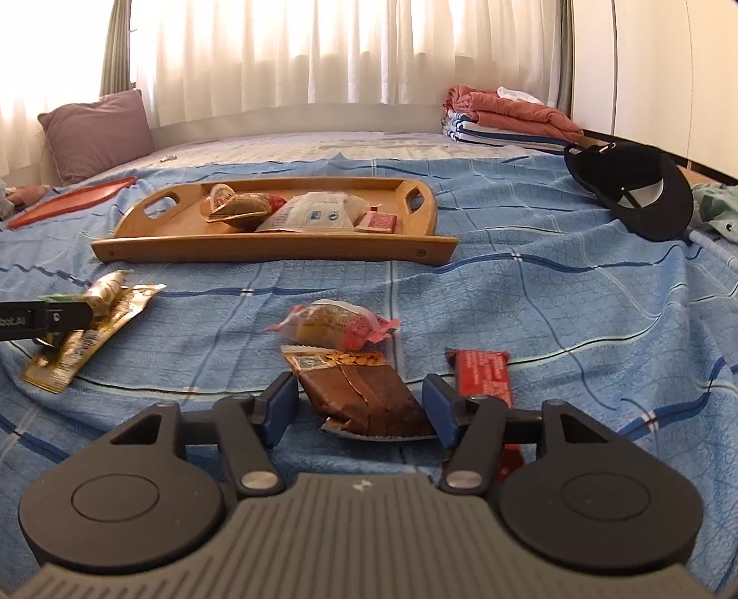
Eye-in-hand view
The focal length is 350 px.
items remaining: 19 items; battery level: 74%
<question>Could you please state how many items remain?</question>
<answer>19 items.</answer>
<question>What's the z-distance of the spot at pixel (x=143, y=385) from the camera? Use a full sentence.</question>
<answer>Measured from the camera, the spot at pixel (x=143, y=385) is 163 mm away.</answer>
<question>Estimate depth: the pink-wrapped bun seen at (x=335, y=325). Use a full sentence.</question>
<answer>From where the picture was taken, the pink-wrapped bun seen at (x=335, y=325) is about 191 mm away.</answer>
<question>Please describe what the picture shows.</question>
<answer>The picture shows a dark gripper in front of several wrapped items on a blue patterned cover, with a wooden tray, a cap, a cushion and curtained windows beyond.</answer>
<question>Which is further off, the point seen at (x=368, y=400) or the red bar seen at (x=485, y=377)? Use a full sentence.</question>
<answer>Of the two, the point seen at (x=368, y=400) and the red bar seen at (x=485, y=377), the farther is the red bar.</answer>
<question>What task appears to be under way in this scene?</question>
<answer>Picking up wrapped snacks.</answer>
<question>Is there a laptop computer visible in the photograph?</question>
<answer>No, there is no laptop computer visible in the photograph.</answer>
